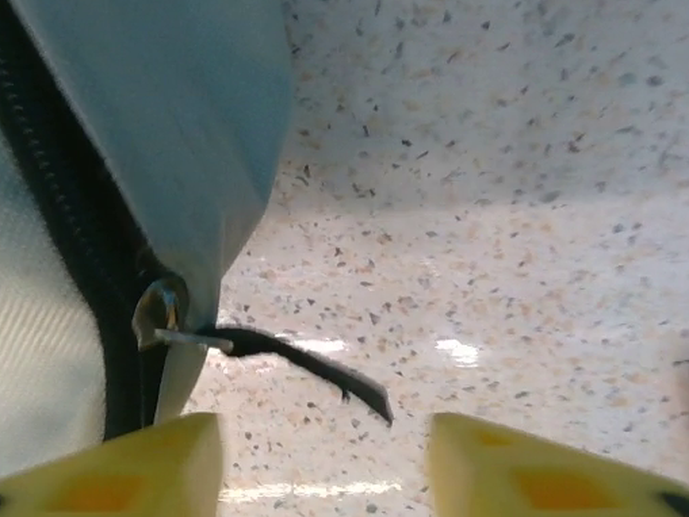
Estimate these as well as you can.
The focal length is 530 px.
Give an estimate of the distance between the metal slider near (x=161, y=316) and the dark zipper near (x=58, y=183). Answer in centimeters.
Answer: 2.7
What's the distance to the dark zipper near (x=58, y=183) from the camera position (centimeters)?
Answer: 7.4
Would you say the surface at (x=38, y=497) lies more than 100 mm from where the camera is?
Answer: No
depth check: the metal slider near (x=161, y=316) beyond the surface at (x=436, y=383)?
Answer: No
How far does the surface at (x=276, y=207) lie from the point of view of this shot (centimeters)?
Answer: 12.9
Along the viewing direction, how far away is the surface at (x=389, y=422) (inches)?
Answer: 6.1
